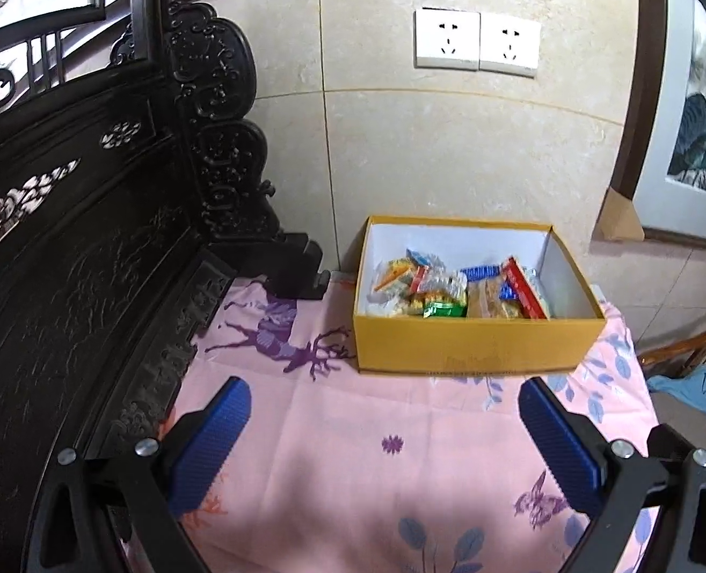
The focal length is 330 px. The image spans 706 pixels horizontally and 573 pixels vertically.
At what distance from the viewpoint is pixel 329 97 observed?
41.6cm

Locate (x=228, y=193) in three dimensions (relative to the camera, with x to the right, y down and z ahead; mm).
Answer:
(-185, -136, 449)

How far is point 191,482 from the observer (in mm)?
70

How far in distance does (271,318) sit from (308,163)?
0.256 m

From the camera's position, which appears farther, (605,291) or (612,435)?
(605,291)

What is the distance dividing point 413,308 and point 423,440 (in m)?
0.187

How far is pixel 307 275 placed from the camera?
0.526 metres

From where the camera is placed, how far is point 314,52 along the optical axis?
1.222 ft

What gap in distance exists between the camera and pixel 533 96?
0.358 meters

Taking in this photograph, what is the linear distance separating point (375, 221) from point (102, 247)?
0.410 metres

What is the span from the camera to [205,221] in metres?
0.488

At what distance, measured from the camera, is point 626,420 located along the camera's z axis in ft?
1.046

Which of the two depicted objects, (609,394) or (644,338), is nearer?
(609,394)

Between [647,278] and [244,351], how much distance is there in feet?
2.706

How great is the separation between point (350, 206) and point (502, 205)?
250mm

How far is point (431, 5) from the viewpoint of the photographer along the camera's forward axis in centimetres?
30.3

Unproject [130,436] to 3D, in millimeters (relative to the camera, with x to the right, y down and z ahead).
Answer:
(-263, 173, 290)

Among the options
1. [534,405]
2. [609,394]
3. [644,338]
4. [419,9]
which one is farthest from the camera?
[644,338]

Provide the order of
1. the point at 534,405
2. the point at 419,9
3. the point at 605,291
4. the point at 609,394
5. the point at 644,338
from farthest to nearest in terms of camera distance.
1. the point at 644,338
2. the point at 605,291
3. the point at 609,394
4. the point at 419,9
5. the point at 534,405

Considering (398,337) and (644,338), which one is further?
(644,338)

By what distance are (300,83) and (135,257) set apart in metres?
0.327

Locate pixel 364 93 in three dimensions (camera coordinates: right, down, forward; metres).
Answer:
(0.011, -0.270, 0.405)

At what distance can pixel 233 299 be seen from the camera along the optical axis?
0.562m
